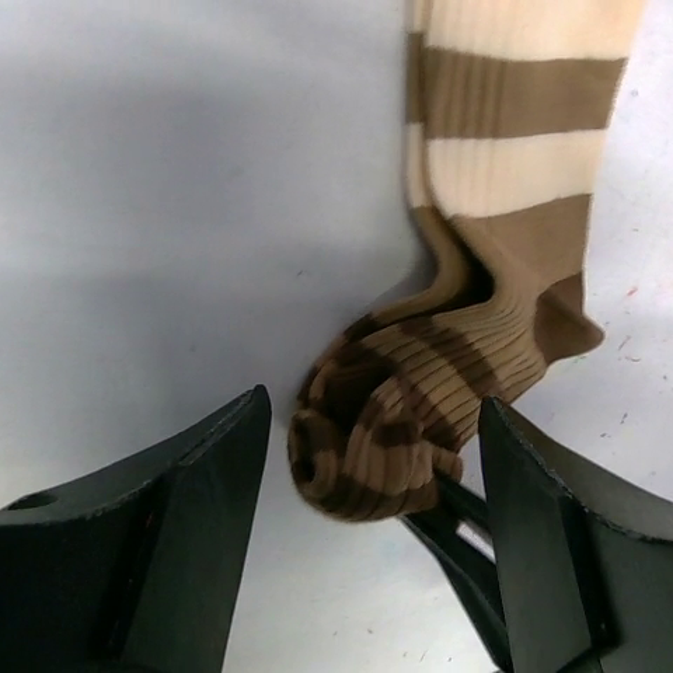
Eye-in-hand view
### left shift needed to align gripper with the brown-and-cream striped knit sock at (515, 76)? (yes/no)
no

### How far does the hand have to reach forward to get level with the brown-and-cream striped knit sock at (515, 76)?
0.082 m

